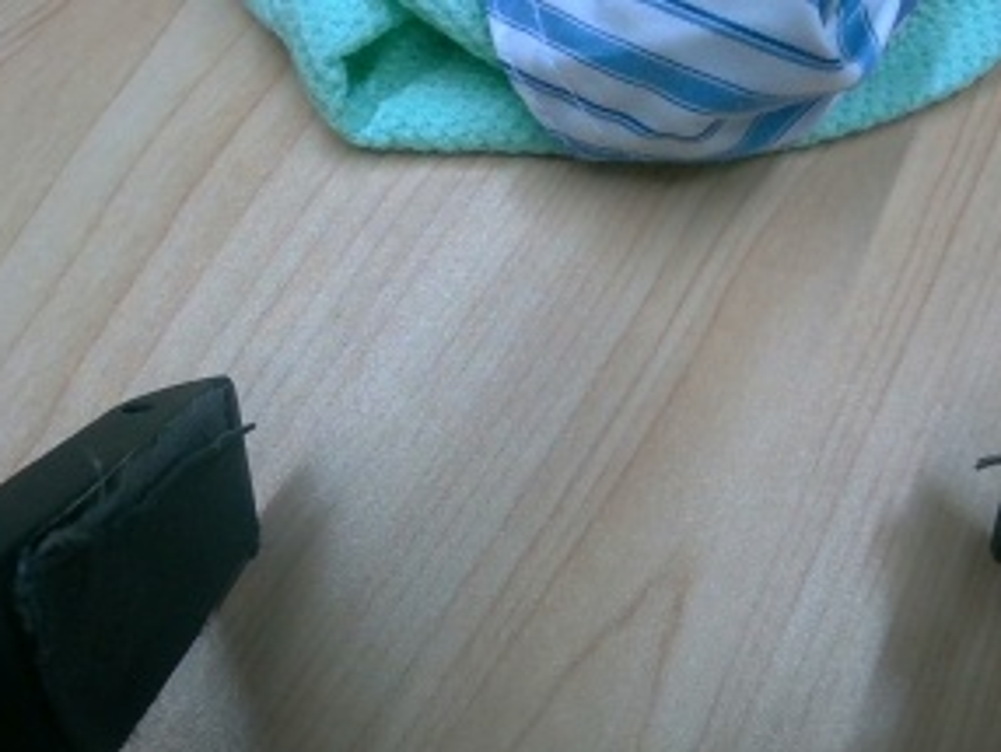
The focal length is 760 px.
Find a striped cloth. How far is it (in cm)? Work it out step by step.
Pixel: (684, 68)
Endpoints: (509, 80), (862, 80)
Apparent span = 862 - 509 = 353 px
Real span ≈ 4.7 cm
Distance = focal length · real span / apparent span = 760 · 4.7 / 353 = 10.1 cm
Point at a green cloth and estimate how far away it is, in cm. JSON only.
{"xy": [404, 82], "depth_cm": 12.0}
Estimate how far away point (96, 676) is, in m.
0.061
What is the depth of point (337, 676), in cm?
9.0
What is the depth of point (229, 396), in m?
0.082
